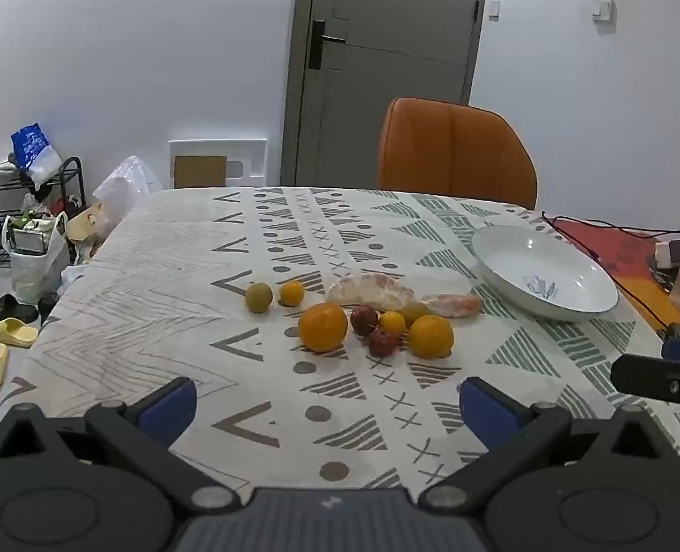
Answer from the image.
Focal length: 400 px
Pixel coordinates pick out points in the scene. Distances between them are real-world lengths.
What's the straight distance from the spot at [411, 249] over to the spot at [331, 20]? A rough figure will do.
148 cm
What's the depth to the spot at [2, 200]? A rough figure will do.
148 cm
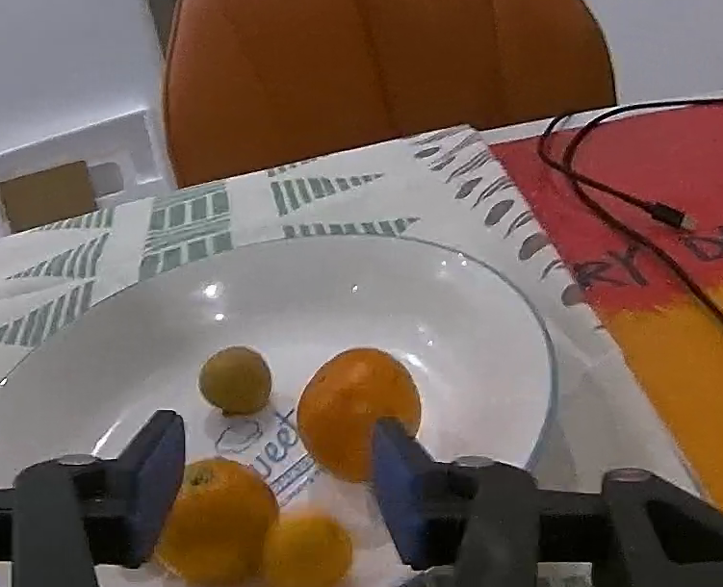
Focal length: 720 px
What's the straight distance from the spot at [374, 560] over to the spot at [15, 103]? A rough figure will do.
169 cm
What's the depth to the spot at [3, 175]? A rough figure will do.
159 cm
